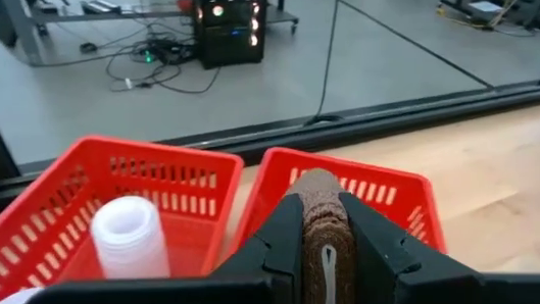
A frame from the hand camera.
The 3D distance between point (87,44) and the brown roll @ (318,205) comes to 2.7m.
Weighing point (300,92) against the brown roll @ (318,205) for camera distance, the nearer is the brown roll @ (318,205).
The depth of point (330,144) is 0.3m.
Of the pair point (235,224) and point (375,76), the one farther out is point (375,76).
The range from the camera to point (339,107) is 2.0m.
